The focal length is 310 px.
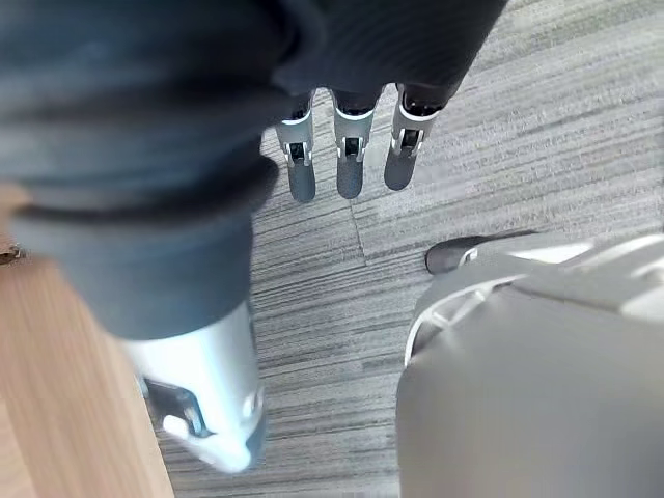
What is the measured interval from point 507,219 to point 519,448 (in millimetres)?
511

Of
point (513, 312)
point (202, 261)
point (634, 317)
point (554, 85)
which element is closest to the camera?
point (202, 261)

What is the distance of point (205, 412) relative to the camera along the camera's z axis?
0.10 meters

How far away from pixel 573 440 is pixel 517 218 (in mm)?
514

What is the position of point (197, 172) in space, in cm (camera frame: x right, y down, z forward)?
(-2.0, -1.4, 4.9)

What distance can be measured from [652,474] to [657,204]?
574 millimetres

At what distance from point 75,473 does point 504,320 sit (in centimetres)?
102.7

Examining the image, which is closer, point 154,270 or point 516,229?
point 154,270

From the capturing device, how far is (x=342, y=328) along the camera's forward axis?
0.60 m

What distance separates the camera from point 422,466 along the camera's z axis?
0.306 feet

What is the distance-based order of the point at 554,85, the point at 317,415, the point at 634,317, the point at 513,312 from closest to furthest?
1. the point at 634,317
2. the point at 513,312
3. the point at 554,85
4. the point at 317,415

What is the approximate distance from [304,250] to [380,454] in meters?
0.43

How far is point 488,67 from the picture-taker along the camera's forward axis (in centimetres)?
48.7

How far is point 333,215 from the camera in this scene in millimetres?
577

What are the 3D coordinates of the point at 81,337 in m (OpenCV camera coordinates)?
(-0.537, 0.172, 0.694)

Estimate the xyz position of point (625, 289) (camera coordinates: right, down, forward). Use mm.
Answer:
(90, 9, 93)

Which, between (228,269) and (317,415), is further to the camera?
(317,415)

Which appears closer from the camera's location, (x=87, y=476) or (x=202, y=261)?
(x=202, y=261)

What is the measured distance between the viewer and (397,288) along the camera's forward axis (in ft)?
1.85

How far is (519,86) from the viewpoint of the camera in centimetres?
48.1

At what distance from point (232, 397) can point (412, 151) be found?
132 mm

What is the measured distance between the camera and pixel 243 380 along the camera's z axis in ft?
0.32

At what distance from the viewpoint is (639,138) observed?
453 mm
